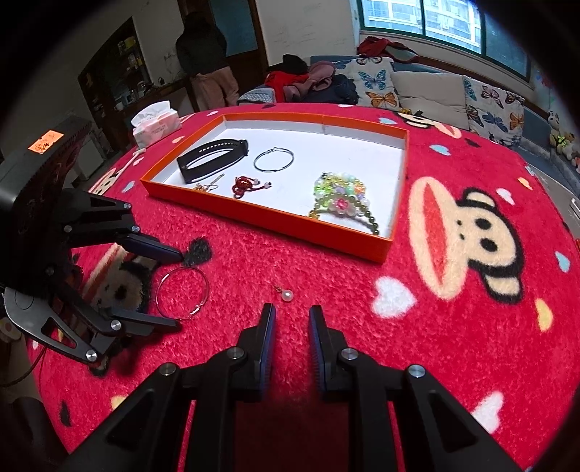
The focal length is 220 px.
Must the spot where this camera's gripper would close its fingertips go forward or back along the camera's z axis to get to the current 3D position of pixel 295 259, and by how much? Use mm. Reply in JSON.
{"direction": "forward", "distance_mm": 41}

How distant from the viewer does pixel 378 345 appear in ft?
0.403

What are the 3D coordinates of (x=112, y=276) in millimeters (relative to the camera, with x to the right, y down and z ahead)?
(-192, 28, 182)

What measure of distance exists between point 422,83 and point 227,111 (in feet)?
4.864

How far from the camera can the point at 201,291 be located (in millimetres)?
163

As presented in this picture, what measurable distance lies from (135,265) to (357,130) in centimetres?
31.0

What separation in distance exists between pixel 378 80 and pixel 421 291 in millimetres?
1692

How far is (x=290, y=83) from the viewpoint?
114.2 cm

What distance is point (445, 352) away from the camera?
10.8cm

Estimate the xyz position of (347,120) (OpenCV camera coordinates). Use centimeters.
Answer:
(7.6, -17.3, 25.1)

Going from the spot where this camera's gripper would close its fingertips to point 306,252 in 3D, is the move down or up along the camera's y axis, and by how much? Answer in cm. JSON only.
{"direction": "up", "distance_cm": 3.6}

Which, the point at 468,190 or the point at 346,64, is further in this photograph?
the point at 346,64

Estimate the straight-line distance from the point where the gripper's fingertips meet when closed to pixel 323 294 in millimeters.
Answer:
31

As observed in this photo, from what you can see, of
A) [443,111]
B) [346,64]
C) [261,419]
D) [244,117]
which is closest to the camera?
[261,419]

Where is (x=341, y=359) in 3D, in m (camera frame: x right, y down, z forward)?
(0.019, 0.041, 0.076)

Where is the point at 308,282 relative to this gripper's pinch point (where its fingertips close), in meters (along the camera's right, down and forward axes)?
(0.012, -0.014, 0.028)

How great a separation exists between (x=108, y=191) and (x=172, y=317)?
36.7 cm

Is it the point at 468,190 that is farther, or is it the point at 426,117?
the point at 426,117

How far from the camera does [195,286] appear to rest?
0.166 meters

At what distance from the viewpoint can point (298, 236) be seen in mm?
177

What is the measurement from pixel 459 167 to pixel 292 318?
27.6 cm

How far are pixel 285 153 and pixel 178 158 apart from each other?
5.69 inches

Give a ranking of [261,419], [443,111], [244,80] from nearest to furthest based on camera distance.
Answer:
[261,419]
[443,111]
[244,80]

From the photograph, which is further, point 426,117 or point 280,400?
point 426,117

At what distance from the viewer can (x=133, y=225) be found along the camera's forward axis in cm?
15.3

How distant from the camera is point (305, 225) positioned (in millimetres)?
160

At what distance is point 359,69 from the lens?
1.147 m
